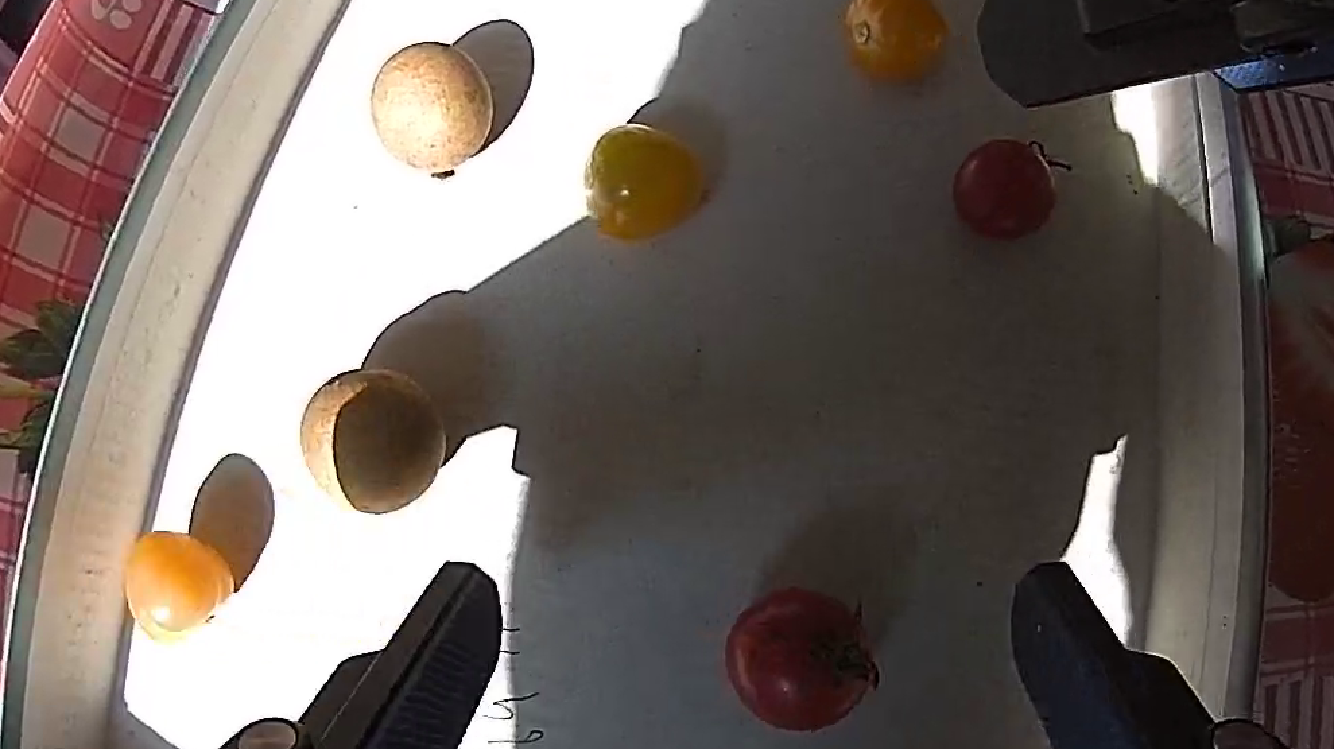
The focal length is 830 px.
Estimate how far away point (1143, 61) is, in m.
0.085
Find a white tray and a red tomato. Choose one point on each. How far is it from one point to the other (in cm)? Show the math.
White tray: pixel (74, 404), depth ≈ 11.7 cm
Red tomato: pixel (798, 660), depth ≈ 12.0 cm
Offset across the image ≈ 13.9 cm
Depth offset = 12.0 − 11.7 = 0.3 cm
Straight-line distance = √(offset across the image² + depth offset²) = √(13.9² + 0.3²) = 13.9 cm
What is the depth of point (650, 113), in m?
0.169
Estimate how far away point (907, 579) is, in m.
0.140
